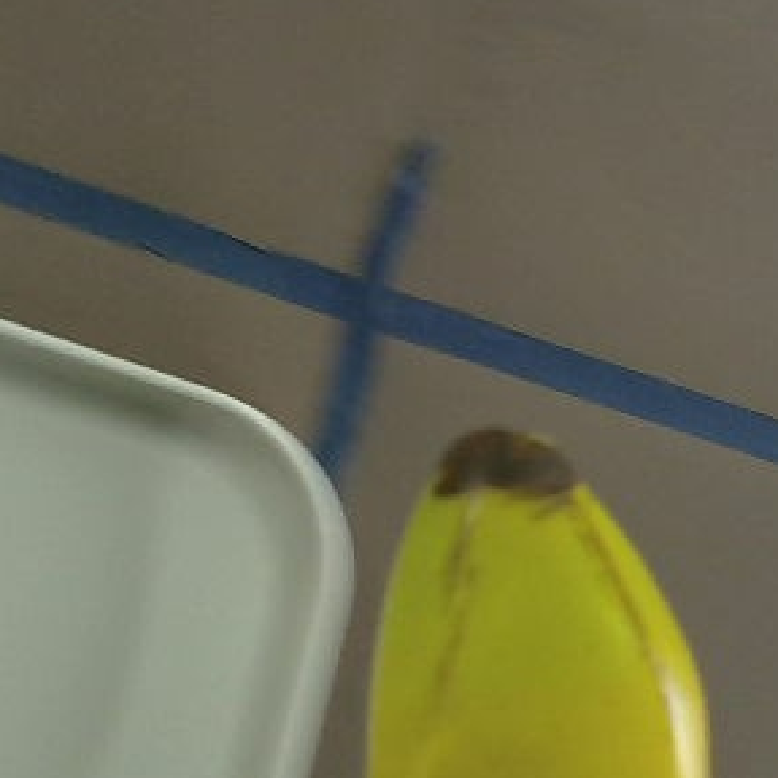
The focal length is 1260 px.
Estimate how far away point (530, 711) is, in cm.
13.2
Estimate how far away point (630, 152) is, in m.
0.29
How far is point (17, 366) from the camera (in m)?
0.26
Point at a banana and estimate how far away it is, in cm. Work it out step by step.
Pixel: (538, 719)
Edge pixels: (371, 699), (703, 699)
Size in the image = 703 - 371 = 332 px
Physical size ≈ 3.7 cm
Distance from the camera = focal length × physical size / size in the image = 1260 × 3.7 / 332 = 14.0 cm
